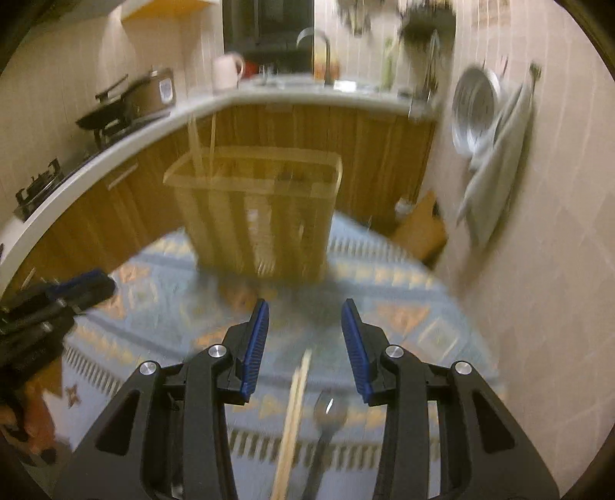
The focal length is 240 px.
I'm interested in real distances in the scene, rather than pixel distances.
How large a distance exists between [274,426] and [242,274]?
198 millimetres

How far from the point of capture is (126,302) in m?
0.271

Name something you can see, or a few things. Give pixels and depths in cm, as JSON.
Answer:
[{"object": "patterned cloth", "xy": [161, 319], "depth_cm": 26.1}, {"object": "towel", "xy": [496, 169], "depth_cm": 34.1}, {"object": "cutting board", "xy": [421, 227], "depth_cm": 92.1}, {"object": "white counter", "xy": [115, 150], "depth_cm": 50.0}, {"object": "steamer tray", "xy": [477, 112], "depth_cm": 47.5}, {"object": "yellow slatted utensil basket", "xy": [261, 215], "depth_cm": 23.1}]

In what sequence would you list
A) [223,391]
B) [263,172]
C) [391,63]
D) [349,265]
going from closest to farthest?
[223,391], [263,172], [349,265], [391,63]

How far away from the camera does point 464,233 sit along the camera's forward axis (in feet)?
1.982

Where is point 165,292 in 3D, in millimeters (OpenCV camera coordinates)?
(-200, 59, 290)

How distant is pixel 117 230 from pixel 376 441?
0.856 m

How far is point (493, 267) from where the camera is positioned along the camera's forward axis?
41.7 cm

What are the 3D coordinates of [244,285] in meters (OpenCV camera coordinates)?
(-0.084, 0.047, 0.307)

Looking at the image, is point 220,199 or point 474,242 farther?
point 474,242

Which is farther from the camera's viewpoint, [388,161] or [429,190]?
[388,161]

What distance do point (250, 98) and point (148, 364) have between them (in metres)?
1.288

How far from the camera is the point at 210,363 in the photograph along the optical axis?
0.224 feet

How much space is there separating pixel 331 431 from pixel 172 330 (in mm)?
221

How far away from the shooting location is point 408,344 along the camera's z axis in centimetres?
25.4

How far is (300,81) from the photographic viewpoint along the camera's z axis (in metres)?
1.308

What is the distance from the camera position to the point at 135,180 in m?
0.628

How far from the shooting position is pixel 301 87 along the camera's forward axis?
1.059 meters
